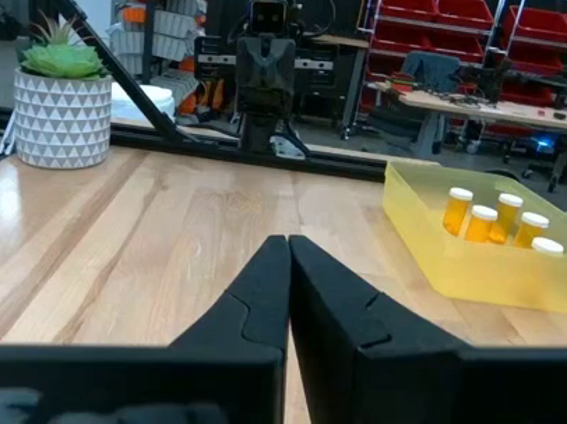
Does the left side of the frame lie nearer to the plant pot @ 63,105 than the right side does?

yes

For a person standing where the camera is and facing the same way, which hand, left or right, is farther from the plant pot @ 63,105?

right

